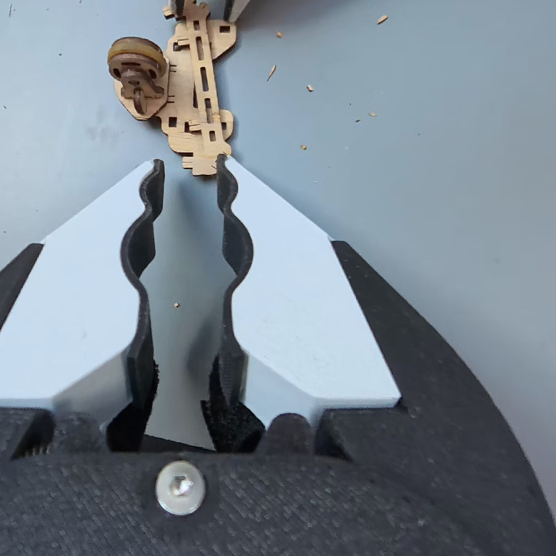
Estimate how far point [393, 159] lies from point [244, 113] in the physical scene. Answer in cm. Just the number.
5.8

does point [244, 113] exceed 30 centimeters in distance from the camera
Nope

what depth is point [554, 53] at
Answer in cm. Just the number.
15.8

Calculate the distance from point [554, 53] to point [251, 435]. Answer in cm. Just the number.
17.1

